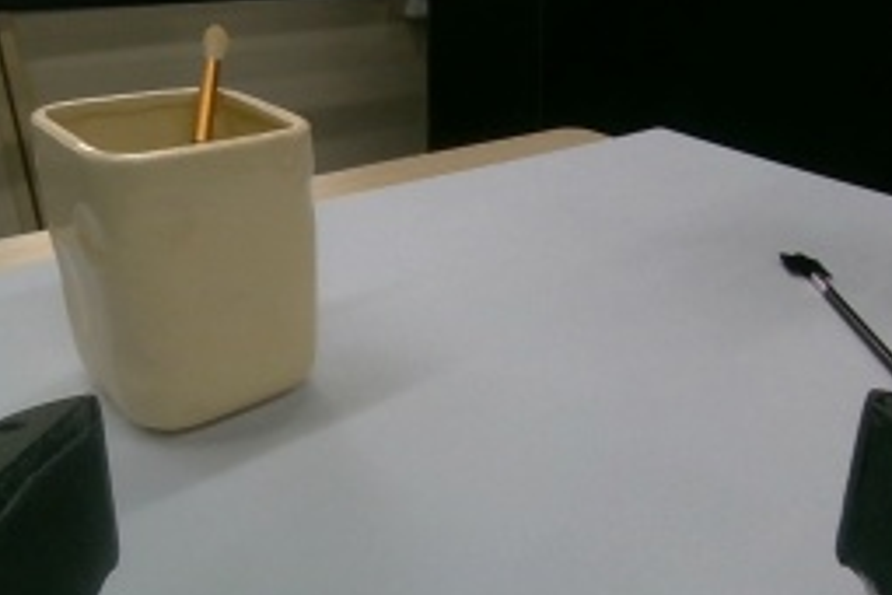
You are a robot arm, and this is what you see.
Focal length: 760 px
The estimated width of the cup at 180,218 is 9 cm.
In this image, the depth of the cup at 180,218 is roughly 25 cm.
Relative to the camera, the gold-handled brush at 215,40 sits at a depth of 31 cm.
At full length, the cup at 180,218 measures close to 14 cm.
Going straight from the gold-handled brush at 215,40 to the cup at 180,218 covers 10 cm.
